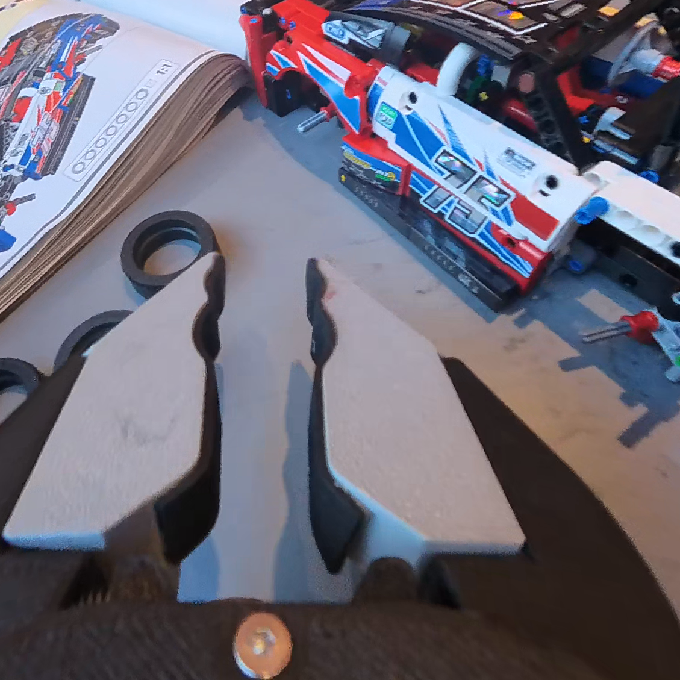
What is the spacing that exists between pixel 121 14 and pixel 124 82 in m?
0.081

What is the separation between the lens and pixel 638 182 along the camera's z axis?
16.2 cm

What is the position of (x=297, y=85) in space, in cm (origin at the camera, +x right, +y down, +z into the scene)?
(-2.4, -13.5, 24.4)

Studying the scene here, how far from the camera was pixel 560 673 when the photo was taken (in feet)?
0.181

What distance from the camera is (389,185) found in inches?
8.33

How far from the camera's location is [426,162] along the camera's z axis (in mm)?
194

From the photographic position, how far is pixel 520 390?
184mm

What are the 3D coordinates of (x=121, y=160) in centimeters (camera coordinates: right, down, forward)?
(-10.5, -8.6, 21.1)

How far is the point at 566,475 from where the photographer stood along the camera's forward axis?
8.0cm

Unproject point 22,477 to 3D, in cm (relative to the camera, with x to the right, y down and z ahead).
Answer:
(-4.7, 2.0, 6.6)

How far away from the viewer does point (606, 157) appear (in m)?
0.172

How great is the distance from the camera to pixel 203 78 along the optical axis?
230 mm

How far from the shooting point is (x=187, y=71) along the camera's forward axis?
0.727 feet
